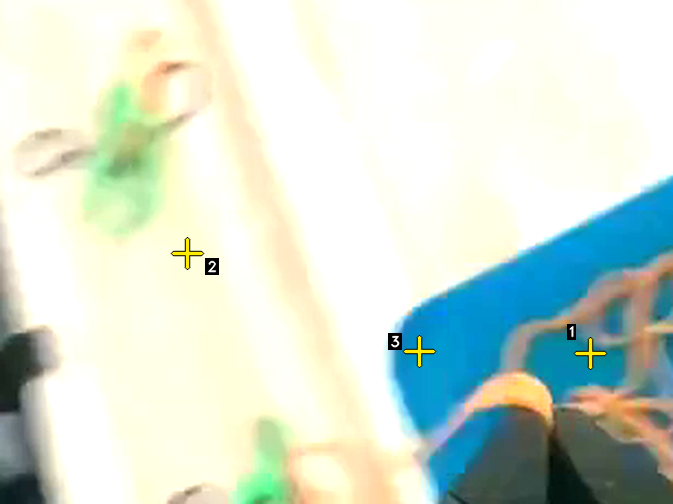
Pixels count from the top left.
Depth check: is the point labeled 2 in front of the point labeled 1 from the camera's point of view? No.
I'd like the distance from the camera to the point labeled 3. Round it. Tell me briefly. Close to 25 cm.
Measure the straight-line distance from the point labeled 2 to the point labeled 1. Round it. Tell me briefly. They're about 22 cm apart.
